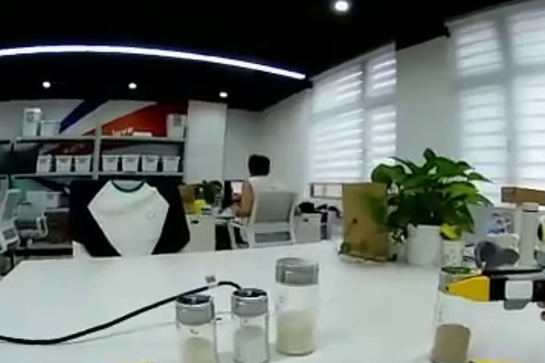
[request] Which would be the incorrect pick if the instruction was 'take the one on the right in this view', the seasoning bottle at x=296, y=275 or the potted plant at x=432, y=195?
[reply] the seasoning bottle
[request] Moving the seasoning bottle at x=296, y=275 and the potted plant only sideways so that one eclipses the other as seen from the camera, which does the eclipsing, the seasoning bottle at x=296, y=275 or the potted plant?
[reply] the seasoning bottle
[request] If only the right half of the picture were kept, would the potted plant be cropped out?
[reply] no
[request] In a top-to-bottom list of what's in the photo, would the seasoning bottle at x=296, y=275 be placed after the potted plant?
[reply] yes
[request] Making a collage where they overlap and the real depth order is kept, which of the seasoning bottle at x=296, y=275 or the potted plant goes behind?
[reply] the potted plant
